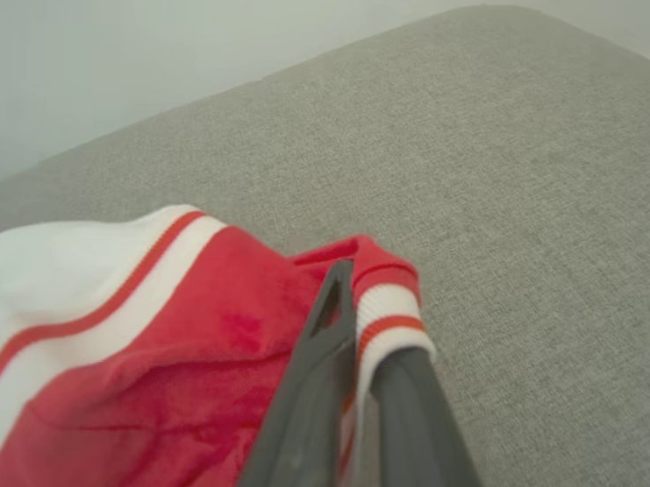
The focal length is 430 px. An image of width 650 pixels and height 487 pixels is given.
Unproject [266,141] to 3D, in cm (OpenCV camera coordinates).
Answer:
(-3.6, -6.4, 28.0)

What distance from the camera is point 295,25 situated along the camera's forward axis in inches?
19.24

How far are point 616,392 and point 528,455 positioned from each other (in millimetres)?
37

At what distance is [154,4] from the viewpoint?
1.472ft

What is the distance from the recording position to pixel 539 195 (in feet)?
0.63

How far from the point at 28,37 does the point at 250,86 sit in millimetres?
248

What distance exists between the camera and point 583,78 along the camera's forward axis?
25.4 centimetres

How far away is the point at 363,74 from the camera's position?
318mm

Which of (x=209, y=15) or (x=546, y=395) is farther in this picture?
(x=209, y=15)

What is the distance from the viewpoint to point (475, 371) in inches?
5.72

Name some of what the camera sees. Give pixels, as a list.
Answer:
- cloth (382,307)

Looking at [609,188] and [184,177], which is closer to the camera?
[609,188]

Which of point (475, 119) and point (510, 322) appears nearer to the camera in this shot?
point (510, 322)

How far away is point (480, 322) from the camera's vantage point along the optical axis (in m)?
0.16

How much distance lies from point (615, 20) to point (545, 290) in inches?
24.99

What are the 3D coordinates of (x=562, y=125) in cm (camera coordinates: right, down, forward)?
(13.0, -6.5, 22.5)

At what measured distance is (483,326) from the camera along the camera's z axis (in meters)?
0.15

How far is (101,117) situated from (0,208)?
0.741 ft
